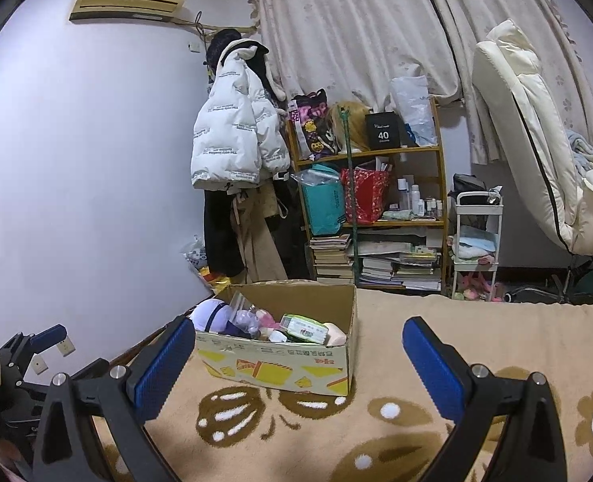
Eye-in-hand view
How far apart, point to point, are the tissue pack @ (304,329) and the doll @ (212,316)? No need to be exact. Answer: 0.14 meters
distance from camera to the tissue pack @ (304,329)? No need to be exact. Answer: 0.31 meters
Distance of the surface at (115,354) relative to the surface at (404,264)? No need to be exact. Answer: 1.54 meters
